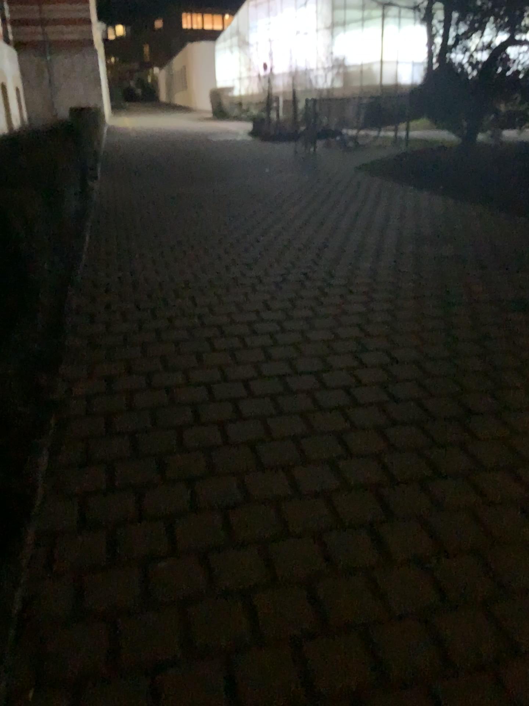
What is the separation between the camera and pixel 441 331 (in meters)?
3.76

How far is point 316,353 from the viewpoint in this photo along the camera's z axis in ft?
11.4

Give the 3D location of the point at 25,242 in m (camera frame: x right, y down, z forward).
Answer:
(-1.34, -0.58, 3.33)

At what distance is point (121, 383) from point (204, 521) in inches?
46.5

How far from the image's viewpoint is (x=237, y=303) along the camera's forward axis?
13.9ft

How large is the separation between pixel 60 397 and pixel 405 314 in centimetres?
231

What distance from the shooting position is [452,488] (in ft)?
7.60

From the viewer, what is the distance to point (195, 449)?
8.36ft

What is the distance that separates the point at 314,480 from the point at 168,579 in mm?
729

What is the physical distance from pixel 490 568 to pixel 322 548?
550mm

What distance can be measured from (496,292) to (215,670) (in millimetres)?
3717

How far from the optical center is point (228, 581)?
1862 mm

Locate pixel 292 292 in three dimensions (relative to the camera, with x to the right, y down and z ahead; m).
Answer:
(0.22, -0.40, 4.46)

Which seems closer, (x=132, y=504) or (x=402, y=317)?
(x=132, y=504)

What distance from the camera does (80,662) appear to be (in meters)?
1.60

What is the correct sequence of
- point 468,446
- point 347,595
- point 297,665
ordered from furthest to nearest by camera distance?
1. point 468,446
2. point 347,595
3. point 297,665

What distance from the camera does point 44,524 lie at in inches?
82.5

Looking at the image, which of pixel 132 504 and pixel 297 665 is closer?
pixel 297 665

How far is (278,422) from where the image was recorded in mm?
2760

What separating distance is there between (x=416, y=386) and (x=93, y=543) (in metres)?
1.81

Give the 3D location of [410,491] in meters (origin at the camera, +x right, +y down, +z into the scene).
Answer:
(0.57, 0.57, 2.30)

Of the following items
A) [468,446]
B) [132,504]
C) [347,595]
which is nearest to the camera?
[347,595]
